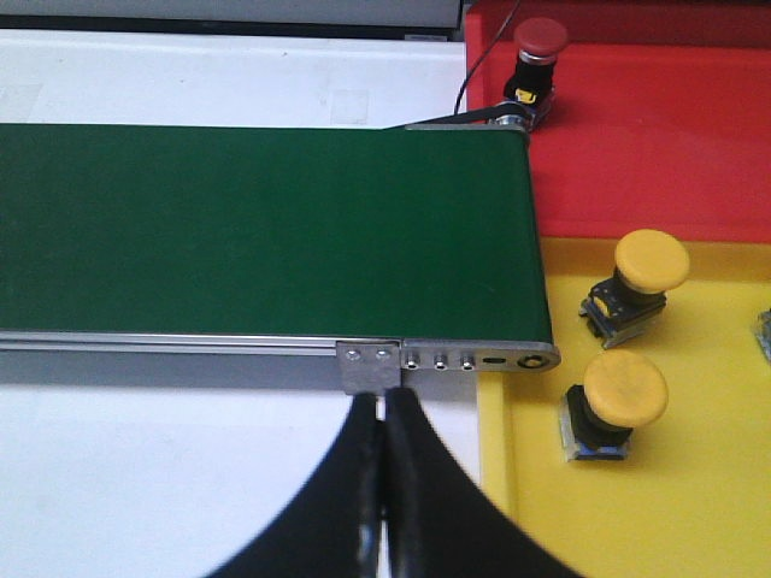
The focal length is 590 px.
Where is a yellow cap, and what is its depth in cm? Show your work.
Position in the image: (624, 388)
Endpoints: (613, 350), (638, 426)
Apparent size = √((638 − 613)² + (426 − 350)²) = 80 px
Actual size ≈ 3.6 cm
Distance from the camera = focal length × actual size ÷ apparent size = 590 × 3.6 ÷ 80 = 26.6 cm
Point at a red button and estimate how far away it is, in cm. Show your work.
Position in the image: (542, 36)
Endpoints: (515, 36), (568, 36)
Apparent size = 568 − 515 = 53 px
Actual size ≈ 3.6 cm
Distance from the camera = focal length × actual size ÷ apparent size = 590 × 3.6 ÷ 53 = 40.1 cm
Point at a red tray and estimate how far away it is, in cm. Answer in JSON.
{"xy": [654, 137], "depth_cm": 46.7}
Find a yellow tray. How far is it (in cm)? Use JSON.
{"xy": [678, 511], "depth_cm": 31.9}
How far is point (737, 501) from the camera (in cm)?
32.1
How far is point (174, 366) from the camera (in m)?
0.370
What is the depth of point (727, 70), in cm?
50.8
